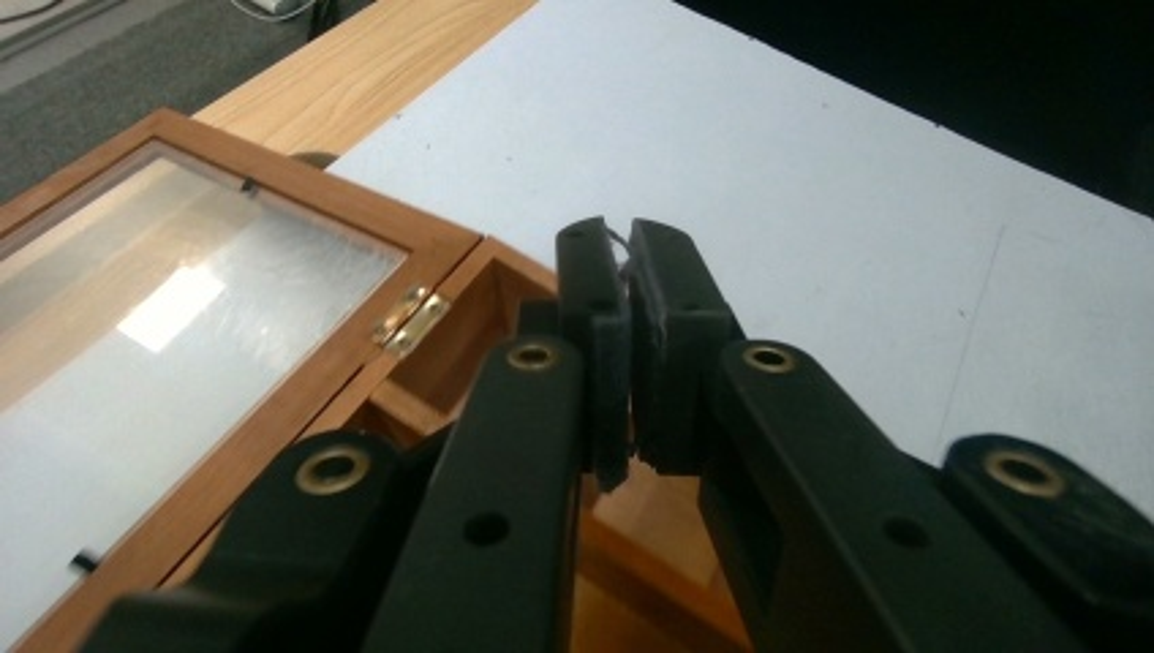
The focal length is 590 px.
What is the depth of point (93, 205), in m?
0.254
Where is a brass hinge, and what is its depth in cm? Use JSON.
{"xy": [417, 311], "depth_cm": 19.3}
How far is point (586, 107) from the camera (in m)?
0.331
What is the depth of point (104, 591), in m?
0.146
